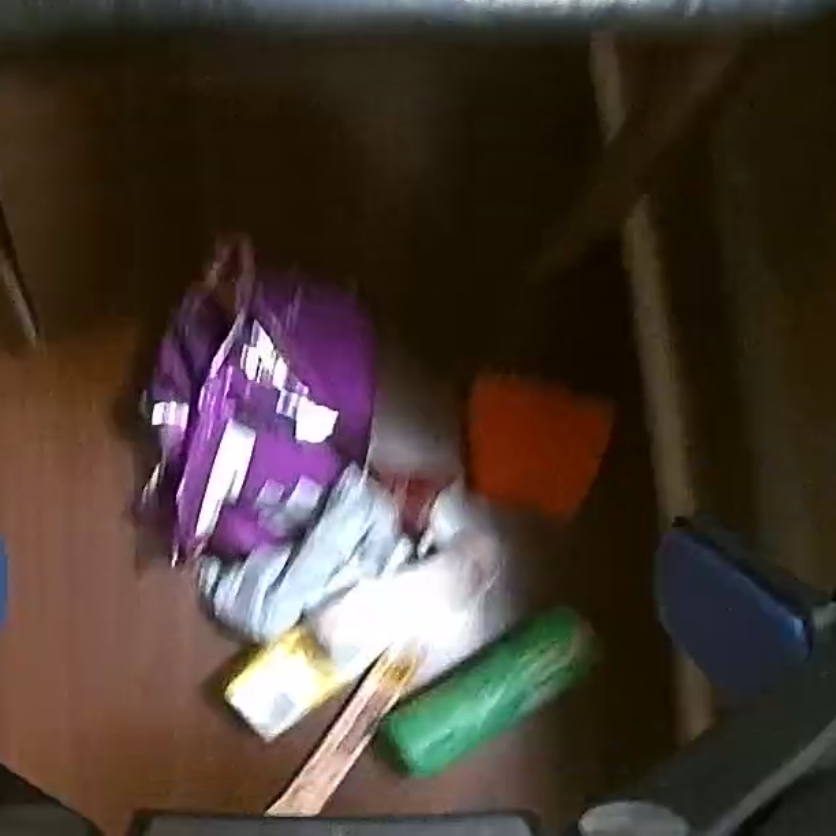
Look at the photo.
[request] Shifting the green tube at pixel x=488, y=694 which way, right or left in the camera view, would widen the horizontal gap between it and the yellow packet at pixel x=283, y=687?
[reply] right
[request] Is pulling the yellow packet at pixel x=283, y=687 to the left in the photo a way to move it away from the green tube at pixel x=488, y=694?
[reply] yes
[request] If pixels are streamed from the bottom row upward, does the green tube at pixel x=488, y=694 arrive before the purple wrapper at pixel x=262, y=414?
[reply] yes
